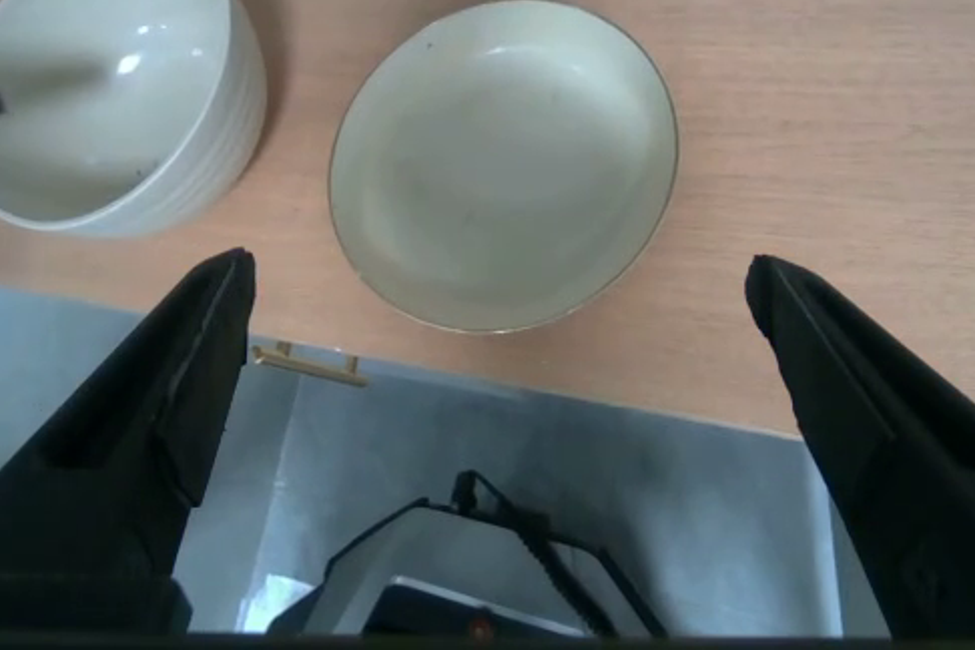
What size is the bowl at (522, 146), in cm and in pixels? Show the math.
Actual span ≈ 15.3 cm
Edges: (377, 292), (631, 38)
Span in the image = √((631 − 377)² + (292 − 38)²) = 359 px
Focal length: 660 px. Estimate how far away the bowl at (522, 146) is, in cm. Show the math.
Distance = focal length × actual span ÷ span in the image = 660 × 15.3 ÷ 359 = 28.1 cm
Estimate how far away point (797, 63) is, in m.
0.275
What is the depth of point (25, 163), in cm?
32.0
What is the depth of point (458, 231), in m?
0.296
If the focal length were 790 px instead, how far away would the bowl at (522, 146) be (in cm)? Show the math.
Distance = focal length × actual span ÷ span in the image = 790 × 15.3 ÷ 359 = 33.7 cm
